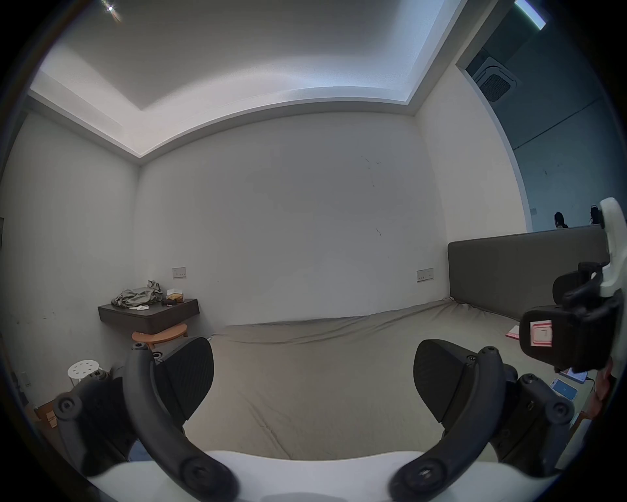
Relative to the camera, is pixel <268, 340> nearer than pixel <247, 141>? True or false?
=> true
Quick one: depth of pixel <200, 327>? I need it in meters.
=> 1.43
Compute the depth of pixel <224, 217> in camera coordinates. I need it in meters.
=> 1.44
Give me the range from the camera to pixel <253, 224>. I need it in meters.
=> 1.44
